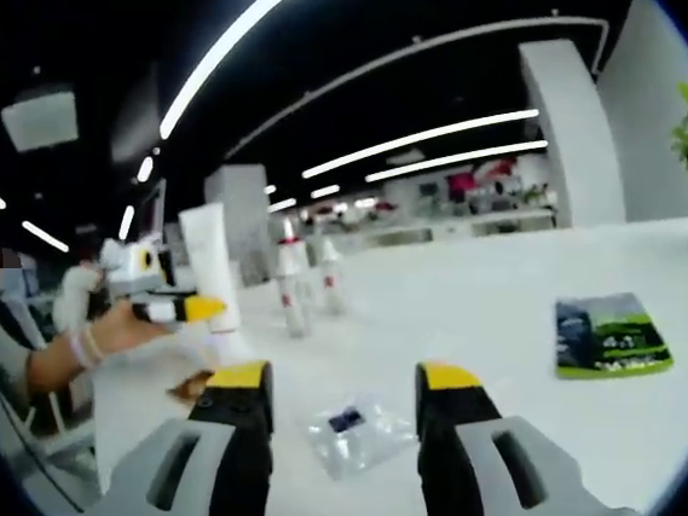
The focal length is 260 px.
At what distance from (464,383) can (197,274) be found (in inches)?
11.69

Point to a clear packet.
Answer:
[352,429]

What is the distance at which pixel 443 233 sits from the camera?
2.319 meters

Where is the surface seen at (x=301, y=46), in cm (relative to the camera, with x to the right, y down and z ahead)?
(-46.7, -229.5, 206.6)

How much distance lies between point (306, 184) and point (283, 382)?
17.952 ft

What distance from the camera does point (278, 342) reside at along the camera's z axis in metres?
0.317

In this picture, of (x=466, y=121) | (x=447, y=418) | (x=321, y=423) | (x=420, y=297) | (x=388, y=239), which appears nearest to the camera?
(x=447, y=418)

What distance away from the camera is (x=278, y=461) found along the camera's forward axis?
4.70 inches

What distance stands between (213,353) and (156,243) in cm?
69.3

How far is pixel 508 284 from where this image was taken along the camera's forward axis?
34.5 cm

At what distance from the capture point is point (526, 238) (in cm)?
68.4

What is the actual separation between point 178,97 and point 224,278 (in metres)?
2.788

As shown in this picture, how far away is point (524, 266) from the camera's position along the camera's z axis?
41.1 cm

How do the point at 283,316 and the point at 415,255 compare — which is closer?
the point at 283,316

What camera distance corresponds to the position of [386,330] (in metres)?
0.300

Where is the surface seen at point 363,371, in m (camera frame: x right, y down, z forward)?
(0.017, 0.104, 0.219)

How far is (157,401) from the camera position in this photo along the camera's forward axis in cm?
17.9

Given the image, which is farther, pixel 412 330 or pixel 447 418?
pixel 412 330
